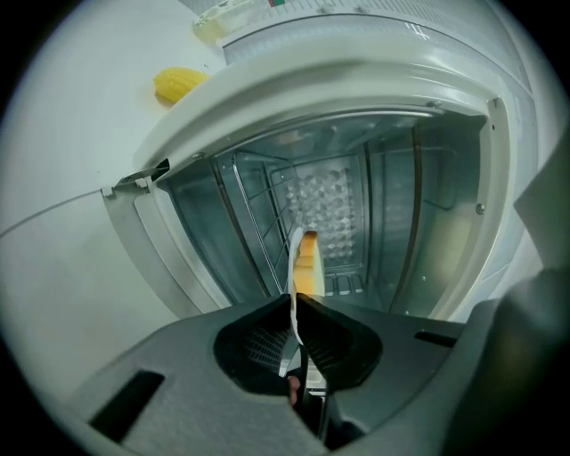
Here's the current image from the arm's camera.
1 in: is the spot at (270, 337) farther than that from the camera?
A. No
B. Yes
B
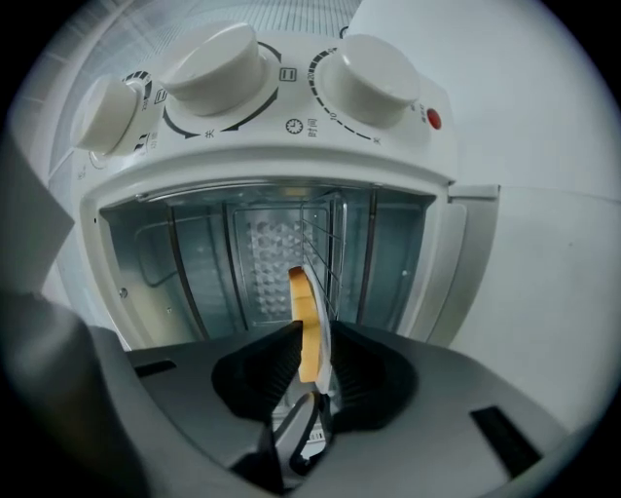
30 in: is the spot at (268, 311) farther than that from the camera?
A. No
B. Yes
A
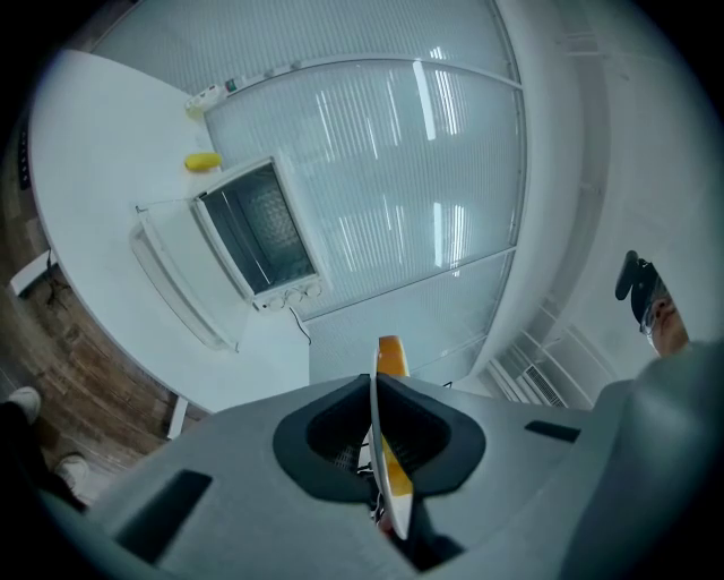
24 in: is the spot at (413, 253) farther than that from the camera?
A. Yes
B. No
A
